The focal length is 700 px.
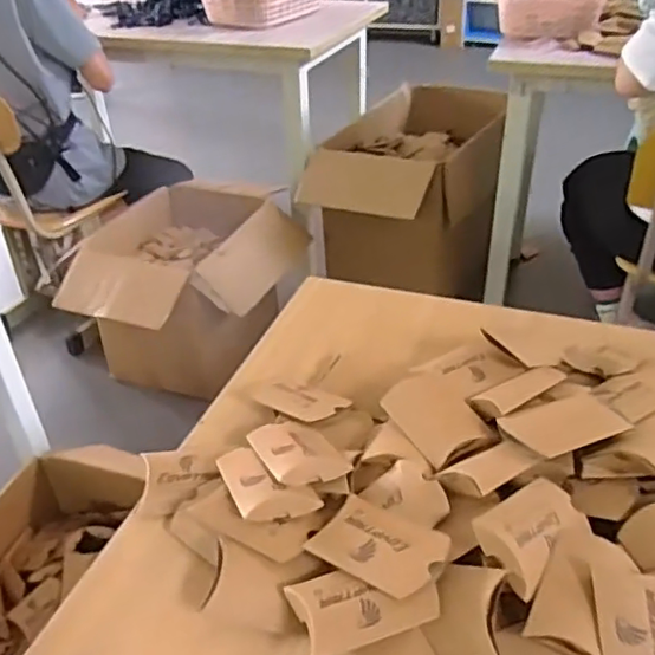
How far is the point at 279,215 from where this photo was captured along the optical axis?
1.864 metres

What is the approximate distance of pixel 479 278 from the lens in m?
1.886

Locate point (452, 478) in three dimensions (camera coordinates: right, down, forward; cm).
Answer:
(8.5, 10.3, 47.9)

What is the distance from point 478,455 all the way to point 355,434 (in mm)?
114

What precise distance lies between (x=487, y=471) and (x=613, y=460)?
0.089 metres

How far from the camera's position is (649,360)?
634mm

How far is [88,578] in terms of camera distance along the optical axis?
1.607 ft

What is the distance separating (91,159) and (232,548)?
5.231 feet

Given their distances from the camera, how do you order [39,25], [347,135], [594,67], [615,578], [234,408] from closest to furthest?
[615,578]
[234,408]
[594,67]
[39,25]
[347,135]

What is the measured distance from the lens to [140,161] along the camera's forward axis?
1995mm

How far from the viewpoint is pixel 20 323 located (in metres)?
2.160

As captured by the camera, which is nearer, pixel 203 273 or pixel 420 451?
pixel 420 451

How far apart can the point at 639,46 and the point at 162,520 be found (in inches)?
47.49

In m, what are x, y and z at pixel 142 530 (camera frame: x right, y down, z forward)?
(-0.137, 0.150, 0.513)

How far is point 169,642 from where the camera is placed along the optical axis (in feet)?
1.436

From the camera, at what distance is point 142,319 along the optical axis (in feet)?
5.125

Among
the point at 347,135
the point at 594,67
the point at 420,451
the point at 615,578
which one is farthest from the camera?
the point at 347,135

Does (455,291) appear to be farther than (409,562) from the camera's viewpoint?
Yes

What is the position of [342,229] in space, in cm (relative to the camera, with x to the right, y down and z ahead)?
(4.0, -26.9, 195.0)

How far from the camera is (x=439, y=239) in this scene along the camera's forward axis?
1.827 m

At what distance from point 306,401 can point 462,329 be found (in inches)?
8.34

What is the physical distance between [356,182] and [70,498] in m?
1.102

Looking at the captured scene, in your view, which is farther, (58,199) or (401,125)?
(401,125)
